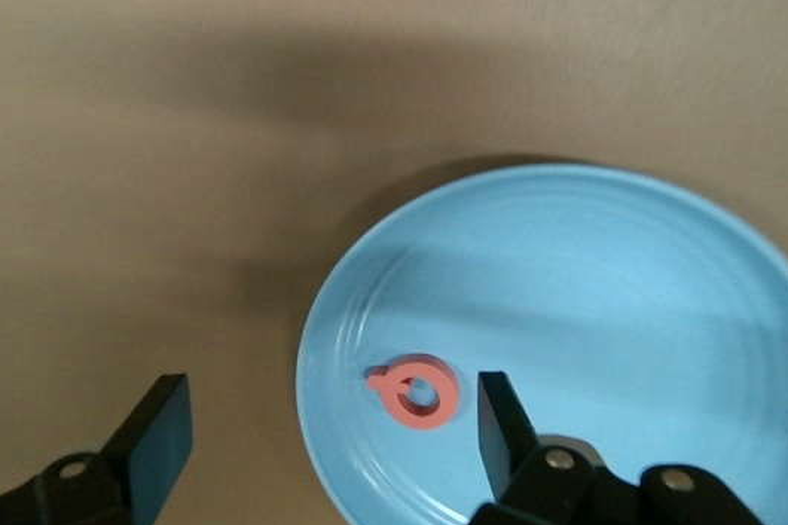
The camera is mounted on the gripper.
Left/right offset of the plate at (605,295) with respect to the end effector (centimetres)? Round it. My estimate is 10 cm right.
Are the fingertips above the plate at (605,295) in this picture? No.
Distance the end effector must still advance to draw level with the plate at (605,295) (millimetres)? 57 mm in the pointing direction.
